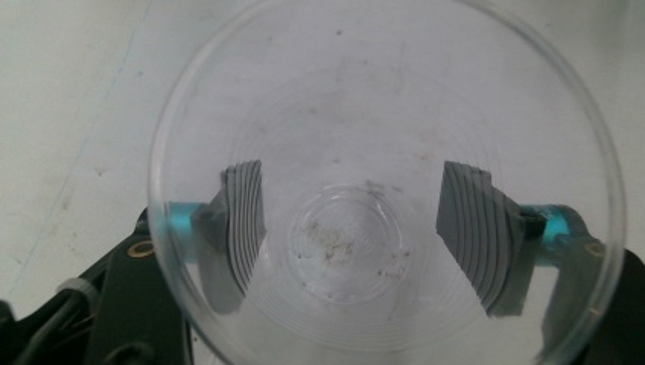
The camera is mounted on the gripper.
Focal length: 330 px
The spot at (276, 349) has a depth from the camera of 11 cm.
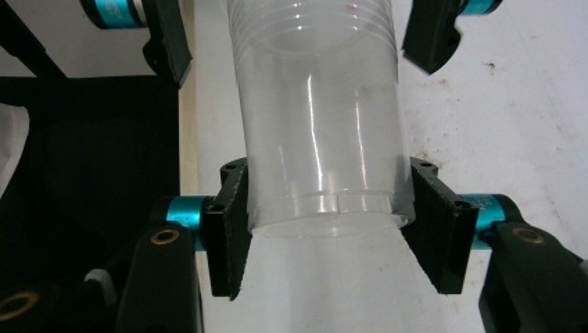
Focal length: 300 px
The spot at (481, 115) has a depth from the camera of 25 cm.
